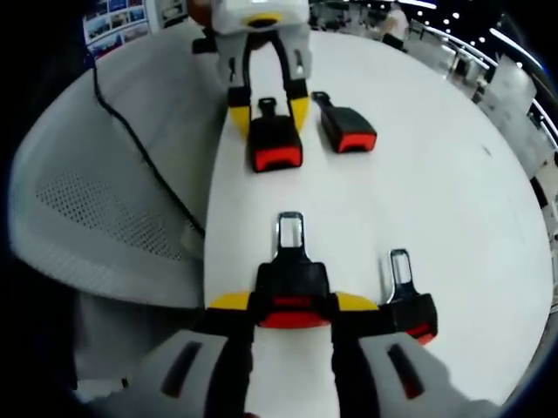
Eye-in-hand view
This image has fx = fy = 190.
- How far would I have to move to get from point column 287, row 181 to point column 255, row 204 in a straight line, in cm? Leave out the unit.
= 3.9
- depth from camera for point column 263, row 121
Give it in cm. Leave out the unit.
= 18.4
- Compare the depth of point column 353, row 254 and point column 324, row 74; which is closer to the camera?
= point column 353, row 254
